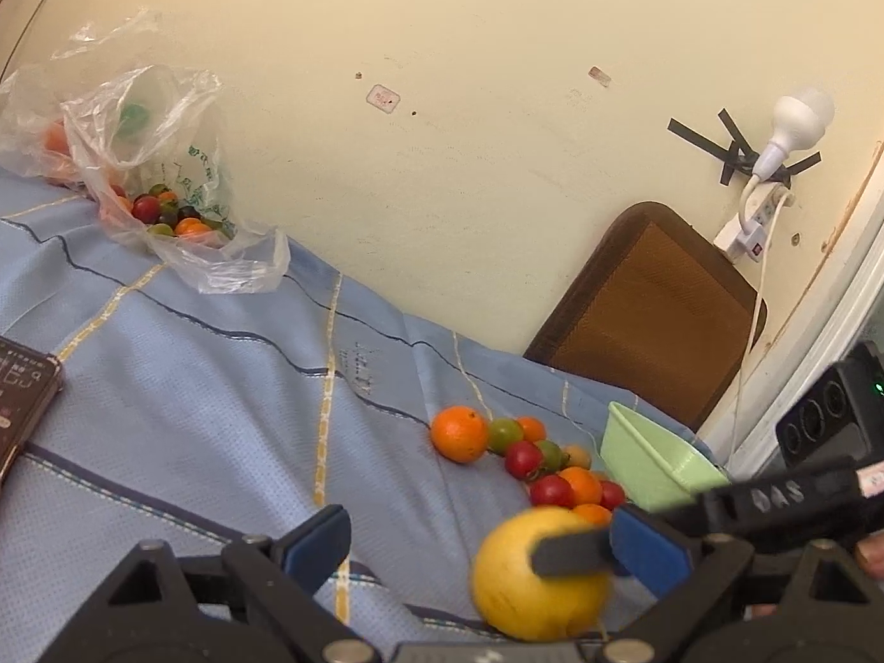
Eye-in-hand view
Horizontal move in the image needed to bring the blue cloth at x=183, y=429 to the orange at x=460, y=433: right.
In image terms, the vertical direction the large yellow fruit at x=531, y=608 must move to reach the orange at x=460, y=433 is up.
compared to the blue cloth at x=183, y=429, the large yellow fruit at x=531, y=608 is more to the right in this shot.
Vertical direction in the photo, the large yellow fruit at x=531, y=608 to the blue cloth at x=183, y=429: up.
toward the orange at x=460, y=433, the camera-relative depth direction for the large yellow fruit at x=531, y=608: farther
